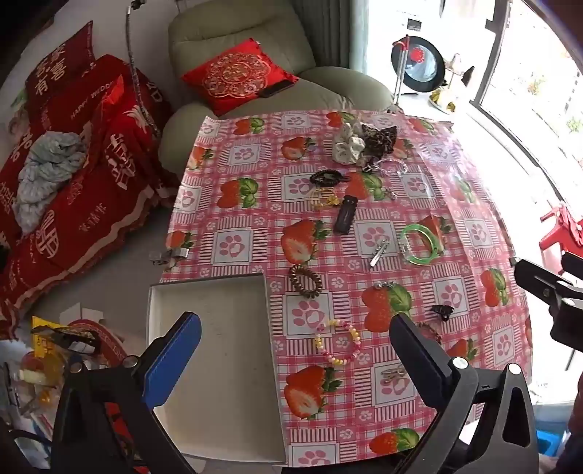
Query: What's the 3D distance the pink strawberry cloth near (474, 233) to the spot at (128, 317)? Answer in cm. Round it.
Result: 138
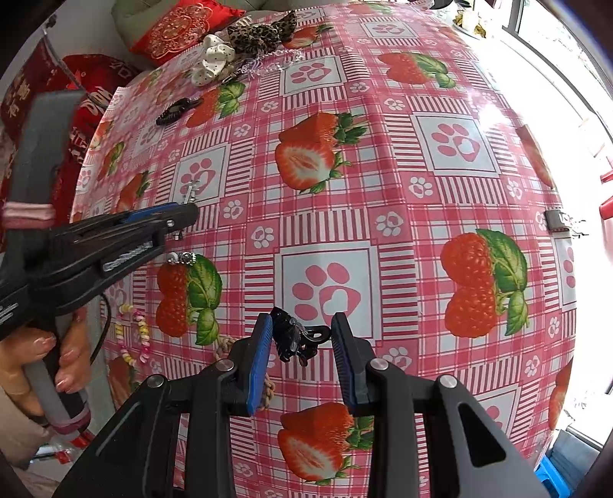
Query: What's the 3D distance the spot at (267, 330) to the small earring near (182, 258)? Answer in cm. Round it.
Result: 14
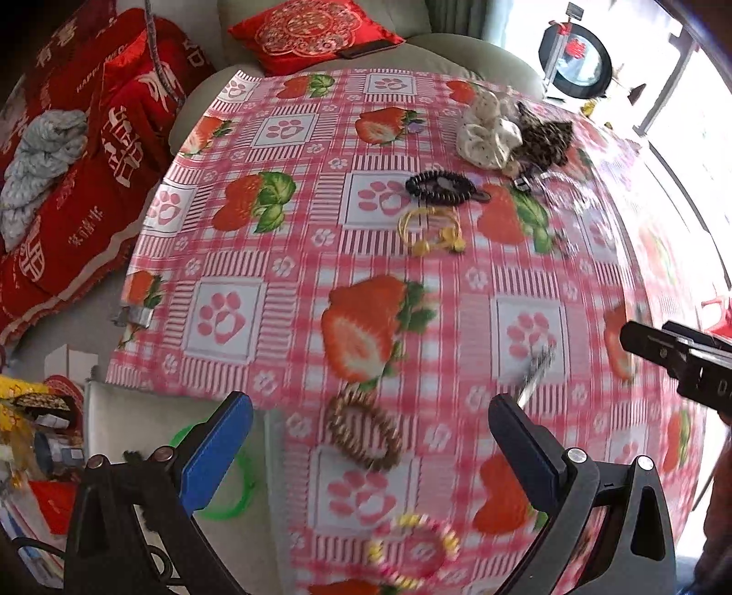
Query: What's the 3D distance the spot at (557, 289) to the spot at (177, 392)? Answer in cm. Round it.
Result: 34
